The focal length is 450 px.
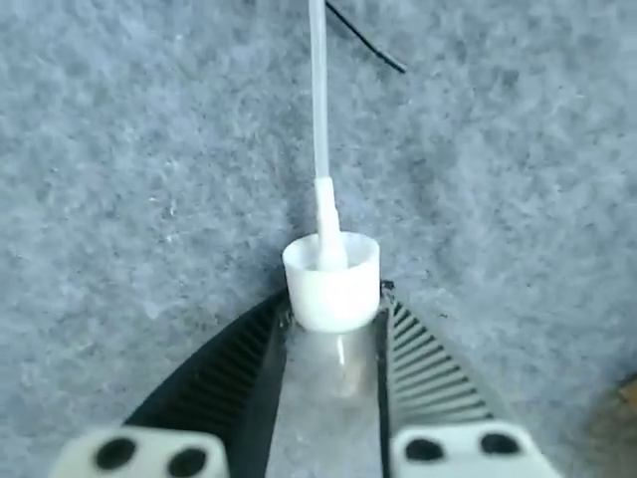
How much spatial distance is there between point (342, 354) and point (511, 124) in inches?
2.77

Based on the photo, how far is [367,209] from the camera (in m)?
0.114

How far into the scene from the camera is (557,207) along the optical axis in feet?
0.374

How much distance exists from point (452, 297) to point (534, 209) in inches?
1.22

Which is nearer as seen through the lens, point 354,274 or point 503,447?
point 503,447

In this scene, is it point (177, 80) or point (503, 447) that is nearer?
point (503, 447)

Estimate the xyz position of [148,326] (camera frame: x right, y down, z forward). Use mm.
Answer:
(-47, 24, 126)

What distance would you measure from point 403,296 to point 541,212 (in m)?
0.041

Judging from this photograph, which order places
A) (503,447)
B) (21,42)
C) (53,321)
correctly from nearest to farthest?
(503,447)
(21,42)
(53,321)

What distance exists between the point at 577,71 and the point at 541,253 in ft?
0.147

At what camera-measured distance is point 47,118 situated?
0.347ft

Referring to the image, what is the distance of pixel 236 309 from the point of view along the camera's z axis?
0.124 meters

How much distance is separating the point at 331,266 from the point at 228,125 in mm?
41

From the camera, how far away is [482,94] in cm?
10.4

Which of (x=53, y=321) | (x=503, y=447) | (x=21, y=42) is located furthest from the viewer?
(x=53, y=321)

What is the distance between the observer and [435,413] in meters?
0.083

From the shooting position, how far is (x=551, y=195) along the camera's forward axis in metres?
0.113

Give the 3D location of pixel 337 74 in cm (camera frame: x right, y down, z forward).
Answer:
(0.5, -3.7, 10.2)

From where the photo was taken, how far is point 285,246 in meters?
0.118

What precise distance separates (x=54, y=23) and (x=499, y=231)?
115mm

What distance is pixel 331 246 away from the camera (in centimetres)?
10.7

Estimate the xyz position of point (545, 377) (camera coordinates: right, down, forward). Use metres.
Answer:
(0.067, 0.041, 0.133)

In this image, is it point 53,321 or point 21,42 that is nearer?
point 21,42
